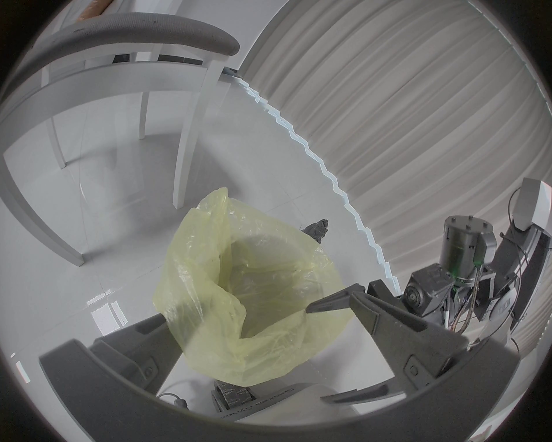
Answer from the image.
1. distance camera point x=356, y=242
101.6 centimetres from the camera.
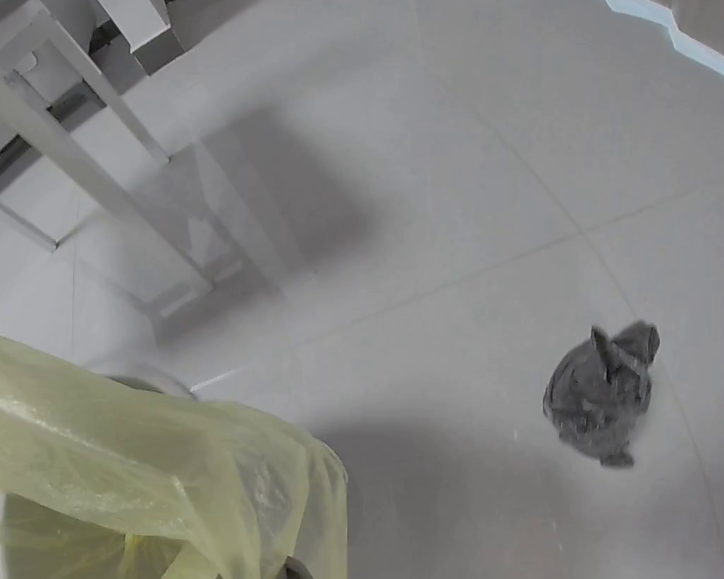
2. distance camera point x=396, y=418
39.2 centimetres from the camera.
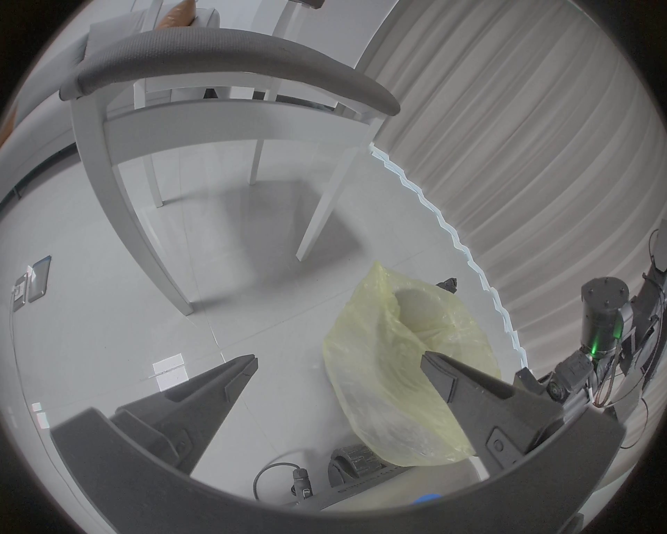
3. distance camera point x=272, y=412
30.5 centimetres from the camera.
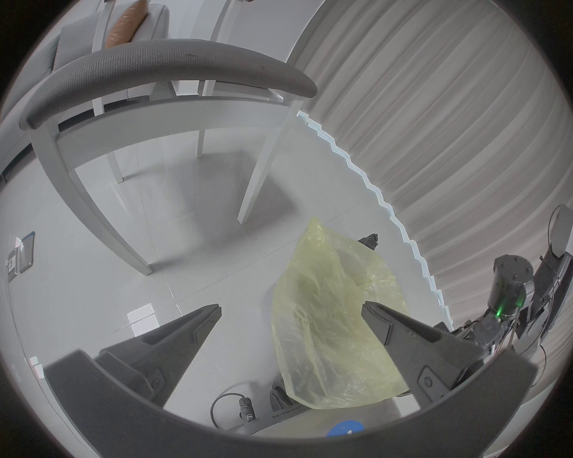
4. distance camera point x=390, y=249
90.7 centimetres from the camera.
